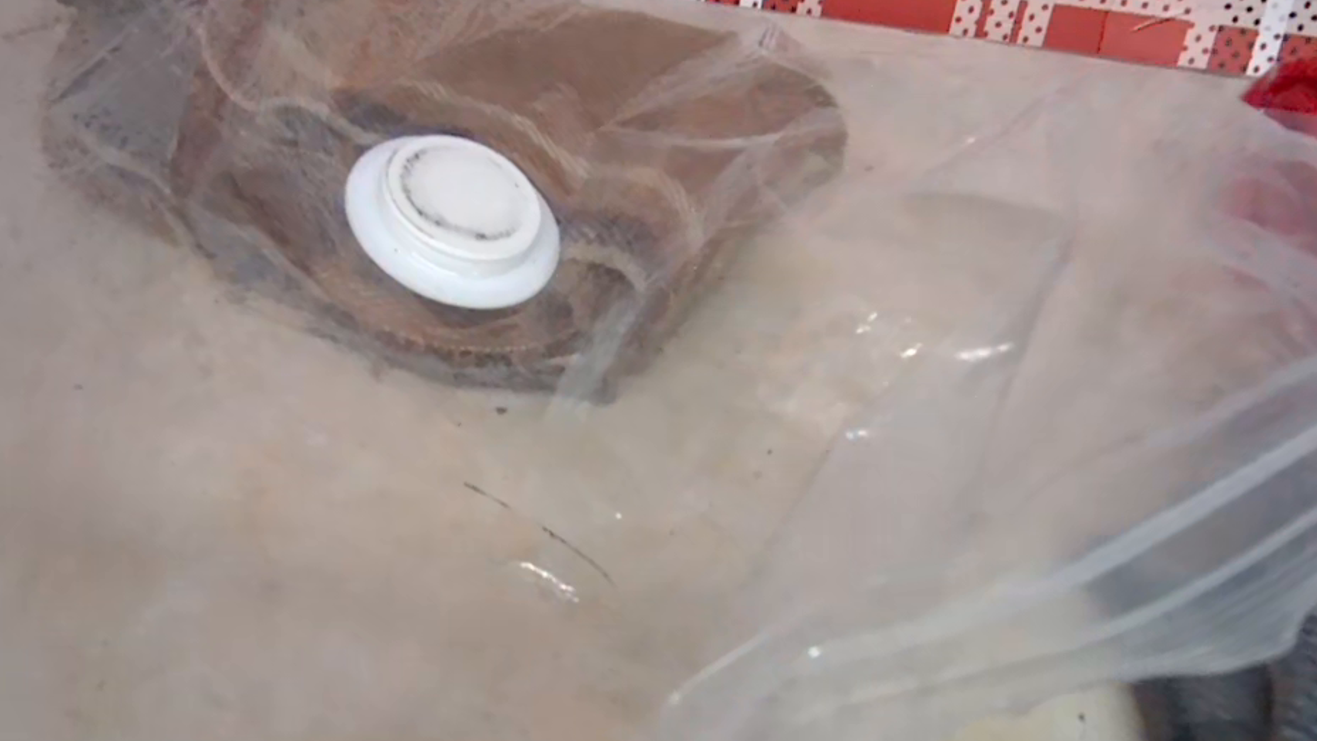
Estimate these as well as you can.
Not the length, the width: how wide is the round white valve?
Roughly 5.7 centimetres
